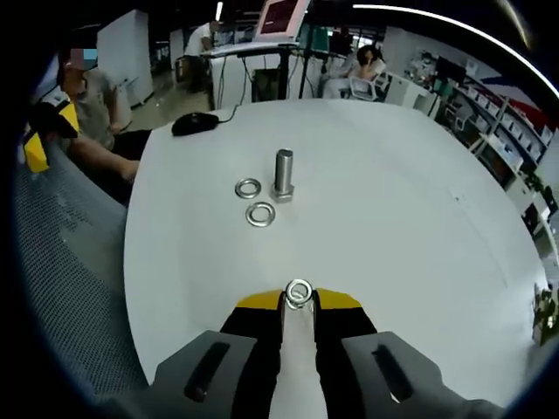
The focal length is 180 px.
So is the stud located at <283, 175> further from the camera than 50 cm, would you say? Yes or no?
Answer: no
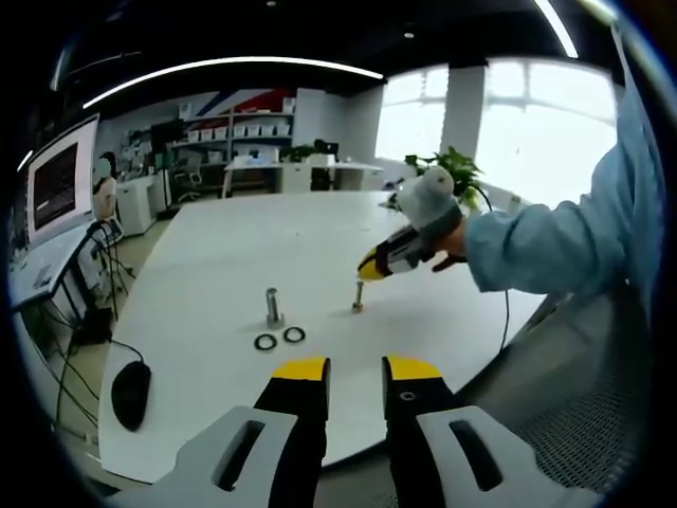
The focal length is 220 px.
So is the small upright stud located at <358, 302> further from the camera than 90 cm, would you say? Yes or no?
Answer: no
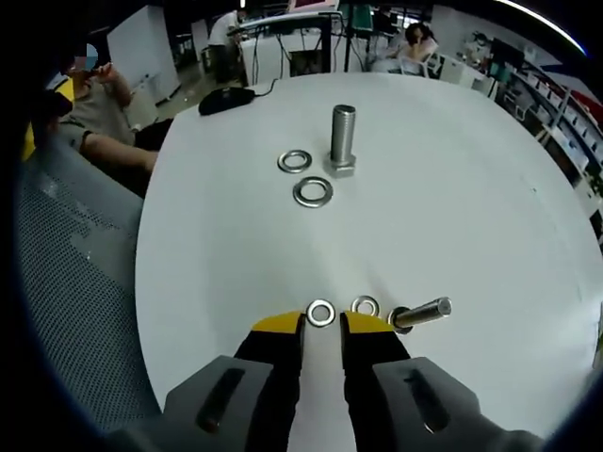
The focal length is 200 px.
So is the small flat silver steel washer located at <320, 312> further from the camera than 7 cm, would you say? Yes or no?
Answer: yes
